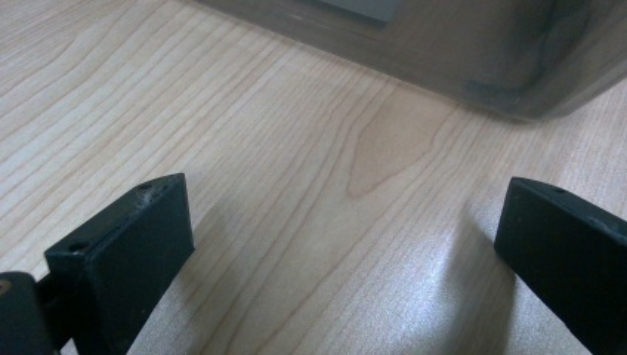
### Going by depth from the camera, is the spot at pixel x=203, y=298 the nearer one relative to the spot at pixel x=568, y=231? Reply YES or NO.
NO

### Going by depth from the camera, is the spot at pixel x=503, y=299 the nearer one relative to the spot at pixel x=371, y=49? Reply YES or NO.
YES

### Going by depth from the camera, is the spot at pixel x=541, y=139 the nearer one relative to the spot at pixel x=197, y=286? Reply YES or NO.
NO

### How far into the scene is the spot at pixel x=602, y=172, counting from the camera? Give it in centimetres. Leave out the unit.
10.8

### What distance separates the spot at pixel x=602, y=172 from the spot at pixel x=503, y=299? Give it in centimetres. Leave out the unit.
6.0

### How long would a straight line from the spot at pixel x=541, y=139 to the spot at pixel x=568, y=231 be? Give it in centimetres. Leave out the unit.
6.1

### Using depth, how far is the spot at pixel x=371, y=49 from the spot at pixel x=203, y=298? Give it in centimetres. Leave out the unit.
11.0

